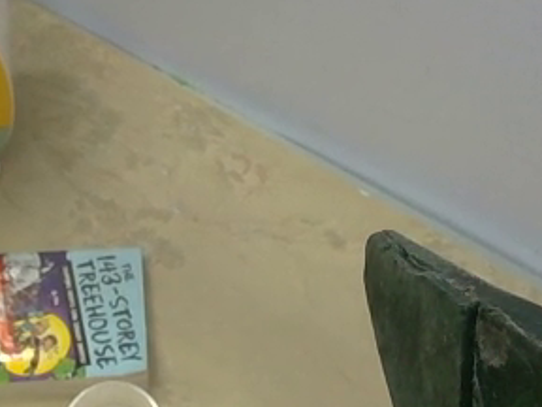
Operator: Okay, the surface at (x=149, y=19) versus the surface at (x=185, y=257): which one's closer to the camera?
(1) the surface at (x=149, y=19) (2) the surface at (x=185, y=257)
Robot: (2)
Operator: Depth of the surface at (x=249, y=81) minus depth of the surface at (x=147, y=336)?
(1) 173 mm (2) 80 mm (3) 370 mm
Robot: (1)
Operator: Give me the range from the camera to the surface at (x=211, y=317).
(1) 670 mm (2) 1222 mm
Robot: (1)
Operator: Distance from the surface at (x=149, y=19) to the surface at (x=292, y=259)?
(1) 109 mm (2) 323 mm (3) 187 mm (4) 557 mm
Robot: (2)
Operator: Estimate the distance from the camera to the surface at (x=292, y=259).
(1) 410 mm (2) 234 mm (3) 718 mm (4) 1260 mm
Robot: (3)
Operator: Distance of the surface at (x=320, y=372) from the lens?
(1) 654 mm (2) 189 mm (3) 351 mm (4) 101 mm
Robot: (1)
